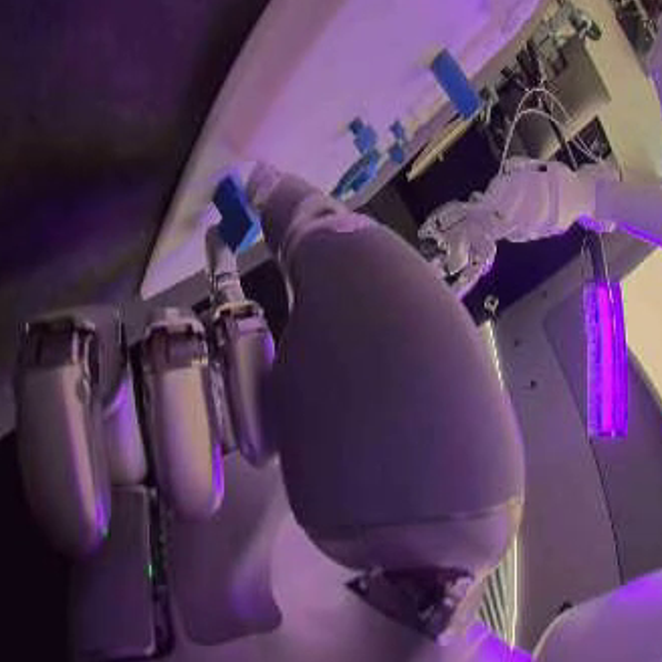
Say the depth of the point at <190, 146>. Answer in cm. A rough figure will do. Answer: 9
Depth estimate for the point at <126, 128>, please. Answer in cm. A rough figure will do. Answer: 6
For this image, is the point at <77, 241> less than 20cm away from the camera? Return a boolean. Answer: True
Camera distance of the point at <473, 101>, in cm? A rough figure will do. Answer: 13
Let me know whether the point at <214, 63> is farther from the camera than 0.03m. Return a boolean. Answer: True
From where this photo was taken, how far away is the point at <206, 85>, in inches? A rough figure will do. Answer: 3
